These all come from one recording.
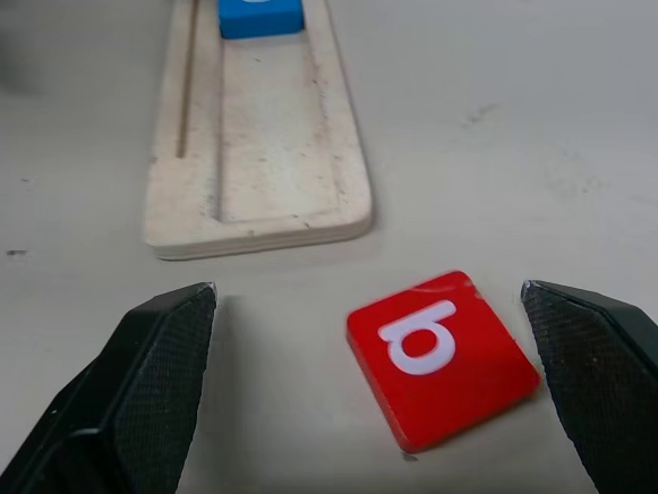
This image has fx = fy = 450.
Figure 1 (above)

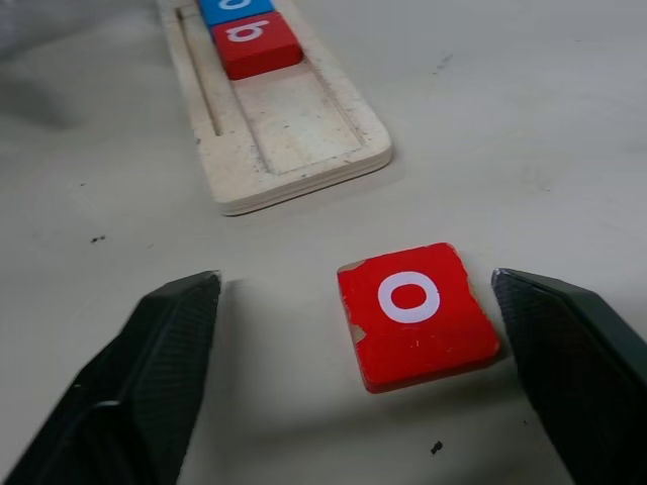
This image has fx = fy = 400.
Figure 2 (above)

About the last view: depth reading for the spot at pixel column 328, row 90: 15.1 centimetres
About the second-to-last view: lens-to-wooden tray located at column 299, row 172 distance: 13.1 centimetres
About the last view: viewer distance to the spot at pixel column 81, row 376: 6.0 centimetres
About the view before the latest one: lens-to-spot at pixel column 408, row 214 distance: 12.4 centimetres
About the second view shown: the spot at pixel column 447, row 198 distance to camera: 12.3 centimetres
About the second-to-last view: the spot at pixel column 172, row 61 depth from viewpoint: 15.6 centimetres
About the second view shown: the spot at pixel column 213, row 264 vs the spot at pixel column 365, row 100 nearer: the spot at pixel column 213, row 264
